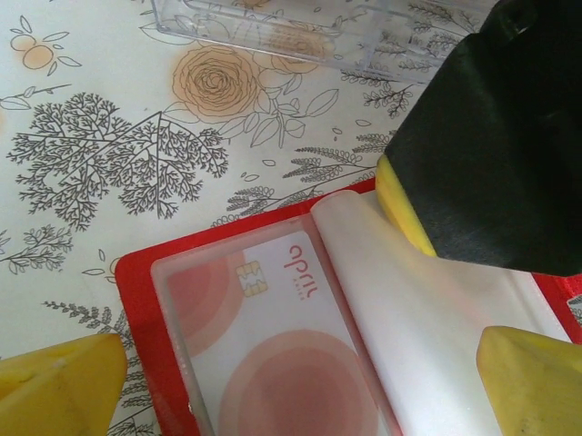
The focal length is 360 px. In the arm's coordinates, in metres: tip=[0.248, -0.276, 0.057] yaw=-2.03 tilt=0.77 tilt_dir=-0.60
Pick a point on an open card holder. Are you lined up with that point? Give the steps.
Open card holder: at (135, 318)
Going straight down, the gripper lands at: (288, 344)
Error right in the image ≈ -0.052 m
Error up in the image ≈ 0.009 m
Image right, in the arm's axes = (cos(yaw), sin(yaw)) = (cos(-2.03), sin(-2.03)) = (-0.443, -0.896)
Image up, in the arm's axes = (-sin(yaw), cos(yaw)) = (0.896, -0.443)
Move = error right × image right + error up × image up = -0.052 × (-0.443, -0.896) + 0.009 × (0.896, -0.443) = (0.031, 0.043) m
New position = tip + move = (0.248, -0.276) + (0.031, 0.043) = (0.279, -0.233) m
Distance to move = √(0.031² + 0.043²) = 0.053 m
Lined up (within 0.02 m)? 0.053 ≥ 0.02, so no
